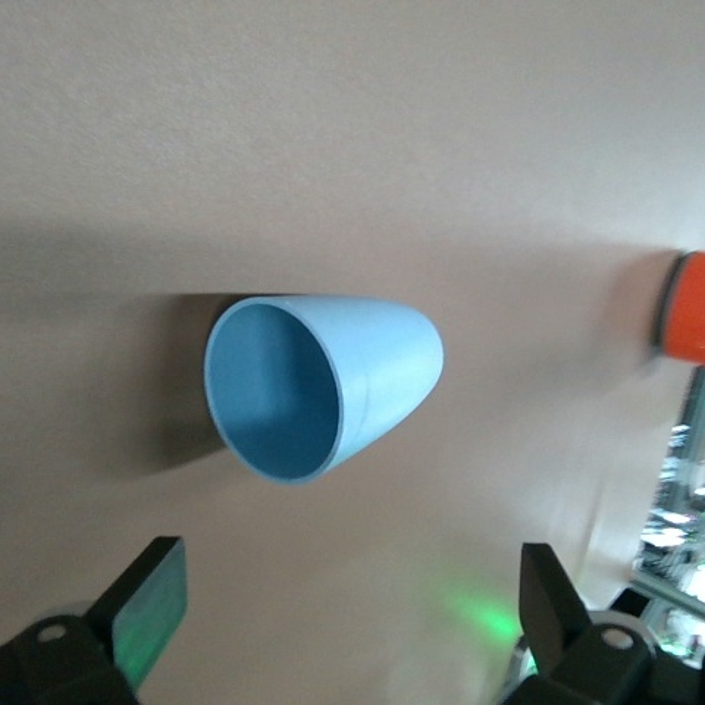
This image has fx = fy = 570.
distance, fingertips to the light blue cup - 0.149 metres.
